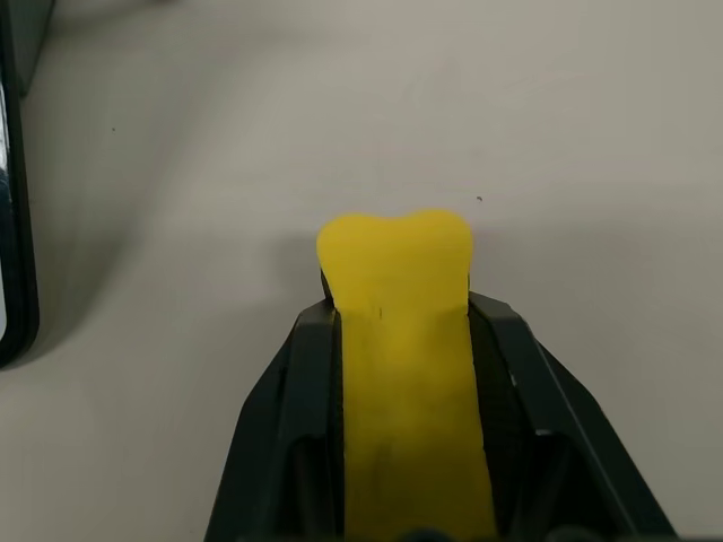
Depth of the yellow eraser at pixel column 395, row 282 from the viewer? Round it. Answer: The yellow eraser at pixel column 395, row 282 sits about 9 cm away.
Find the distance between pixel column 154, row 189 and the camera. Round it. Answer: Close to 12 cm.
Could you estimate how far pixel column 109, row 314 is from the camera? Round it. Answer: Around 10 cm.
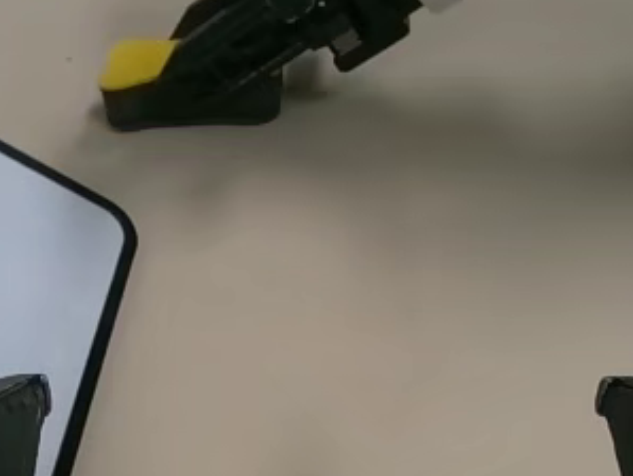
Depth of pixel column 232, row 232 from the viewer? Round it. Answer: Pixel column 232, row 232 sits about 31 cm away.
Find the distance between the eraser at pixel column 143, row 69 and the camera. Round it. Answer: Close to 34 cm.
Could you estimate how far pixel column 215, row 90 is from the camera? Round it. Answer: Around 33 cm.
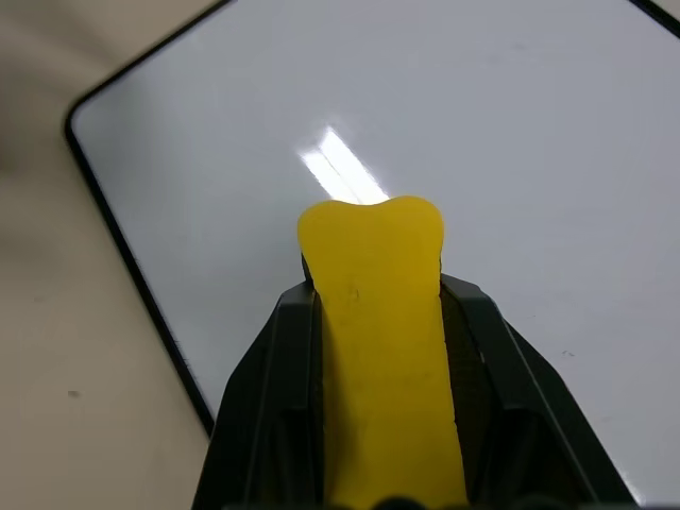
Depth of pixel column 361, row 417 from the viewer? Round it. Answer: Pixel column 361, row 417 sits about 8 cm away.
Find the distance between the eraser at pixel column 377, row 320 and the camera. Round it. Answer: Close to 9 cm.
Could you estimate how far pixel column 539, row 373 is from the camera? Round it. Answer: Around 7 cm.
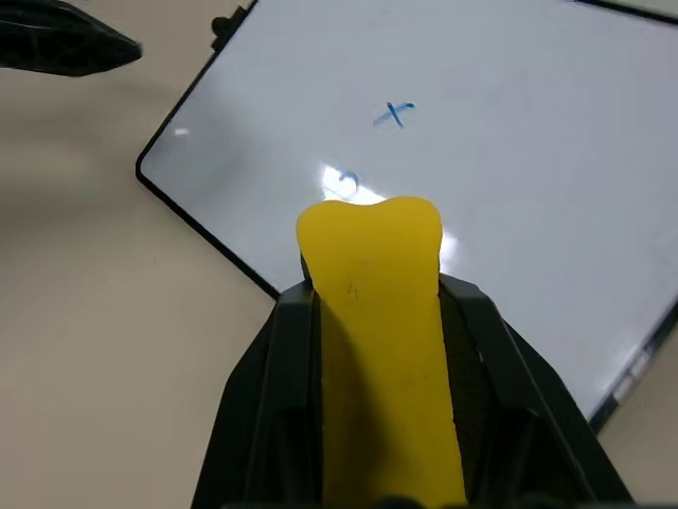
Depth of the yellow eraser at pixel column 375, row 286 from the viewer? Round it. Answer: The yellow eraser at pixel column 375, row 286 sits about 9 cm away.
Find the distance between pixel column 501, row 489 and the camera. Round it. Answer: Close to 7 cm.
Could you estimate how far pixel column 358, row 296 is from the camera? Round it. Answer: Around 9 cm.
